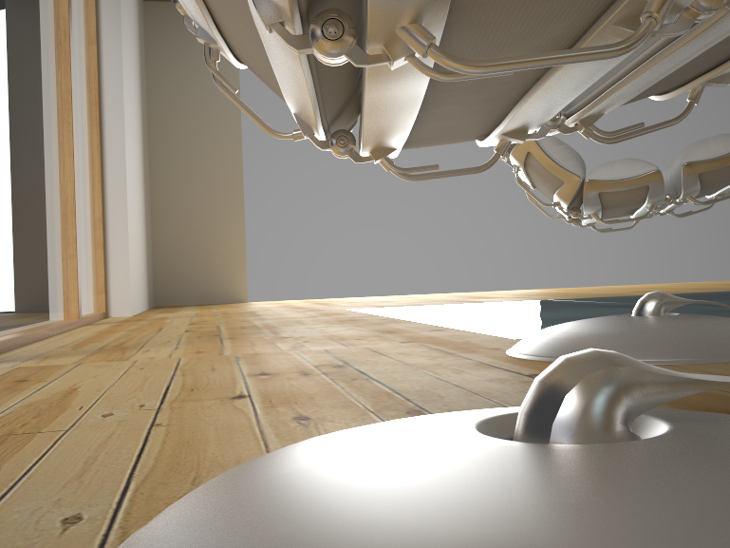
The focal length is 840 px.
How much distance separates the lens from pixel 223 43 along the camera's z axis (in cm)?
63

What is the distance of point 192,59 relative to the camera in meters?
6.79

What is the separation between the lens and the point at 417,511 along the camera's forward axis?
0.38 m

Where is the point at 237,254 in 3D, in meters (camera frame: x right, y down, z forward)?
(-1.03, -0.16, 6.84)

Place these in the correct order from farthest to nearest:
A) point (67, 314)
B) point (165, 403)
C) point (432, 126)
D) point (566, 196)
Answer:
1. point (67, 314)
2. point (566, 196)
3. point (165, 403)
4. point (432, 126)

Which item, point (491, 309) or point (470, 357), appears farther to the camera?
point (491, 309)

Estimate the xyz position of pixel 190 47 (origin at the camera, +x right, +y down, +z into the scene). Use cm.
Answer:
(-141, -184, 679)

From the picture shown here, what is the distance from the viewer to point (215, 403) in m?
1.12

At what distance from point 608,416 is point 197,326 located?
289cm

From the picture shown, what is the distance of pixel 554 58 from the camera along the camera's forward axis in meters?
0.32

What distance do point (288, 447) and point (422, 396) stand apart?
555 millimetres

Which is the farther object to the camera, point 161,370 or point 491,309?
point 491,309

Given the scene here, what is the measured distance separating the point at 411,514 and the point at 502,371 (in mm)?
988

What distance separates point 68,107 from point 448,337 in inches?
90.3

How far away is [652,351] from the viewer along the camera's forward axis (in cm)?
137

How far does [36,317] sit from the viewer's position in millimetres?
2824

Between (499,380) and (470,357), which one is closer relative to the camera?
(499,380)

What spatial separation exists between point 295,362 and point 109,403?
20.5 inches

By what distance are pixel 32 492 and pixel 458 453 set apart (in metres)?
0.39

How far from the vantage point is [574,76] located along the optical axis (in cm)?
45

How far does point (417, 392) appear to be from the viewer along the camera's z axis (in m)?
1.14

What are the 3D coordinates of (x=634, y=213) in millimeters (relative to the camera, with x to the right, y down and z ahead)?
(532, -120, 1651)

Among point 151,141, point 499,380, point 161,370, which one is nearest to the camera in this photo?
point 499,380
